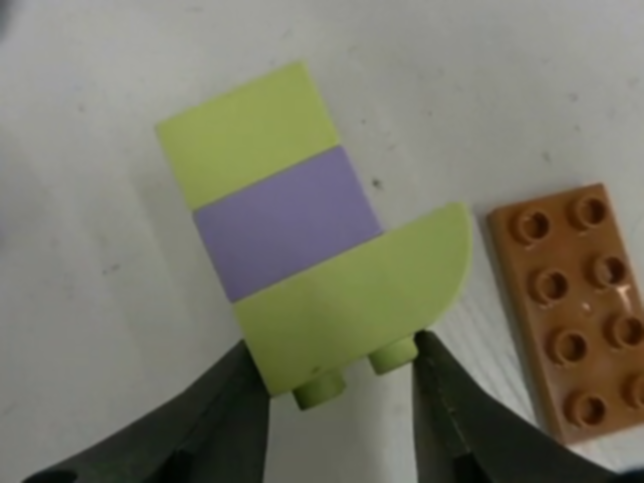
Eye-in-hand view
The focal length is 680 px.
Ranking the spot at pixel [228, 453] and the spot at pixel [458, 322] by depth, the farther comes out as the spot at pixel [458, 322].
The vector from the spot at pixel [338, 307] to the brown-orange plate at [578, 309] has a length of 78 mm.
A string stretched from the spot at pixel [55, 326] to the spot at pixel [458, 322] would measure 104 mm.
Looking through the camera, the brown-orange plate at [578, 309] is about 169 mm away.
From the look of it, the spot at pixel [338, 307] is 123 mm from the camera.
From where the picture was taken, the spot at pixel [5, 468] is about 169 mm away.
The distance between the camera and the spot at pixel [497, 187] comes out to 185 mm.
